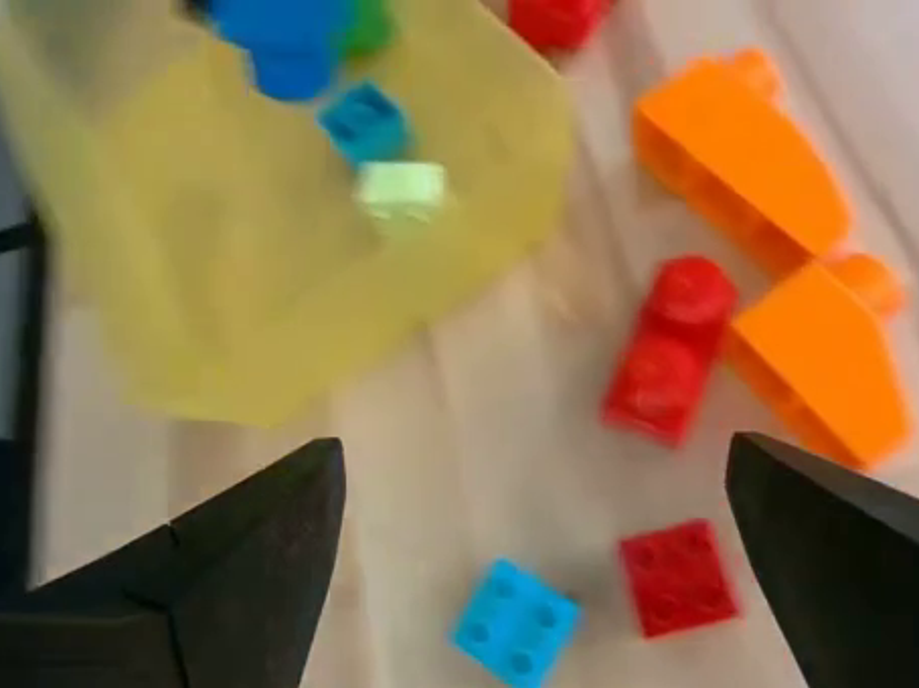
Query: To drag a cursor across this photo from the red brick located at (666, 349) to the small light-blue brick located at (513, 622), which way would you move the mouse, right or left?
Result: left
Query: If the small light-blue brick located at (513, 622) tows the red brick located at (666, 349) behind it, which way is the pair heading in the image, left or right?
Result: left
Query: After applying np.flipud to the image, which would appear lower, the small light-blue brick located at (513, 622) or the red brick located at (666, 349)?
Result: the red brick
